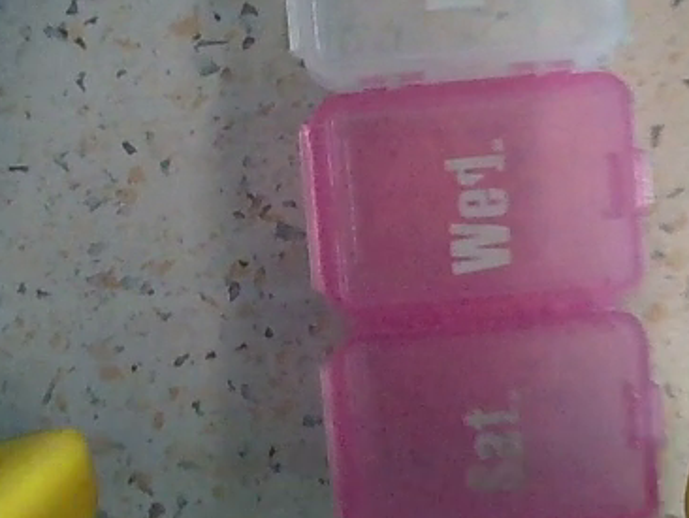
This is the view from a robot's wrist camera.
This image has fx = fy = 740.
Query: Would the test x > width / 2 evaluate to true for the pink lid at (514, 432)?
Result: Yes.
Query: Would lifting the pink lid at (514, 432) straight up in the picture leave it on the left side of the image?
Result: No.
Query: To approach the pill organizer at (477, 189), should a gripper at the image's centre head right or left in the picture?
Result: Right.
